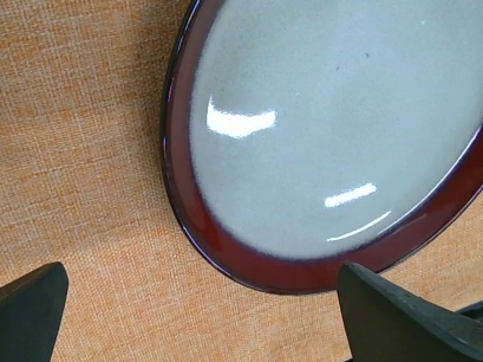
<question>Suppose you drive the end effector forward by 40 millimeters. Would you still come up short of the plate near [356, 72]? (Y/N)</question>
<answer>Y.</answer>
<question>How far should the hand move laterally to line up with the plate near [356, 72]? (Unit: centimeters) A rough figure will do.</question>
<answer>Roughly 7 centimeters right for the plate near [356, 72].</answer>
